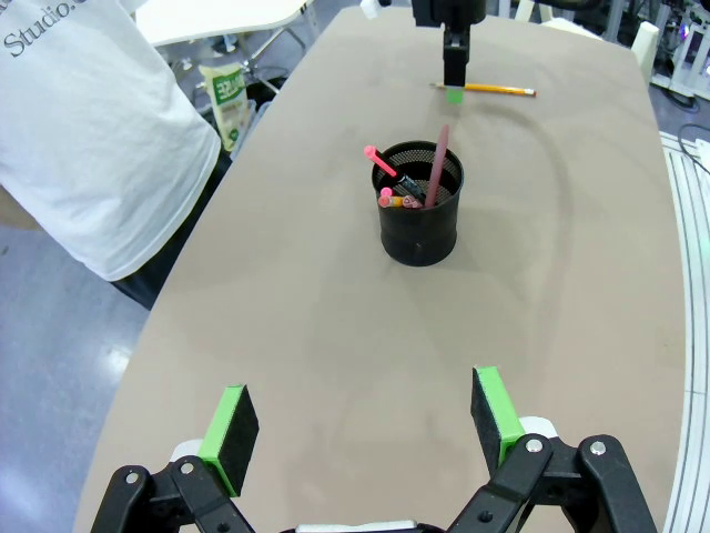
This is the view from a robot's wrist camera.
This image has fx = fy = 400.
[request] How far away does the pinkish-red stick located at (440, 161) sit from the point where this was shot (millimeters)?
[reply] About 323 mm.
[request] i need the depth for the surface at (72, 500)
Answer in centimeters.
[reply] I'd say 122.0 cm.
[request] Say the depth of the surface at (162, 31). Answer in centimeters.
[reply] It's 85.0 cm away.
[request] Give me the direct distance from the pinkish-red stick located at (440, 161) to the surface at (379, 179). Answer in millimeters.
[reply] It comes to 70 mm.
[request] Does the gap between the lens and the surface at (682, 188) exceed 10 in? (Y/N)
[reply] Y
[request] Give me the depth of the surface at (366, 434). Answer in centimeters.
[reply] Around 34.9 cm.
